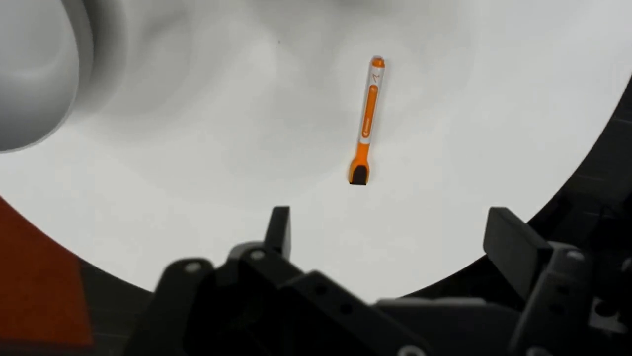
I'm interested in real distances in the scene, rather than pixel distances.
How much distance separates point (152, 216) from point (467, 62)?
0.336m

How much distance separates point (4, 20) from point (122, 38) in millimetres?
76

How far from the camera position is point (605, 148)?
48.18 inches

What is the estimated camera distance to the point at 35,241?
4.132 ft

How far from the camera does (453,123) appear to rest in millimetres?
332

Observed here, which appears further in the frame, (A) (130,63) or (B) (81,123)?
(B) (81,123)

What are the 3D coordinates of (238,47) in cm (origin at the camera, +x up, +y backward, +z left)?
(10.5, -28.9, 6.3)

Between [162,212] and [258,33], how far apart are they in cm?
21.0

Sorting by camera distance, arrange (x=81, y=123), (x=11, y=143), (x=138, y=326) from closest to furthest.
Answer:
(x=138, y=326)
(x=11, y=143)
(x=81, y=123)

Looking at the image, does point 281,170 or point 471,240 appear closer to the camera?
point 281,170

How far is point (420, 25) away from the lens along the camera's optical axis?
11.24 inches

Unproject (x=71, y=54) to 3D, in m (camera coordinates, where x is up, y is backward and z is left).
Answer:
(0.093, -0.271, 0.184)

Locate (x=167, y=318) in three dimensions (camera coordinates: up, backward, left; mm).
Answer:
(-33, -88, 36)

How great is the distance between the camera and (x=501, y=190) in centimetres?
37.8

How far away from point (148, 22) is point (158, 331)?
0.264 metres

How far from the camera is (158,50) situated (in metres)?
0.288

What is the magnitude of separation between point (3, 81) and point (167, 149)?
0.125m

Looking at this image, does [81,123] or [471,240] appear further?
[471,240]

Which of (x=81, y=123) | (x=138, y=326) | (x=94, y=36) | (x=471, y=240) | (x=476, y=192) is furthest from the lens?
(x=471, y=240)

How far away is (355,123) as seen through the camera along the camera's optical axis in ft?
1.080

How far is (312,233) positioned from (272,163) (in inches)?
3.90

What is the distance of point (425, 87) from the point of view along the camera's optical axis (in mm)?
313

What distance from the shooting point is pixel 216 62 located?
0.295 meters
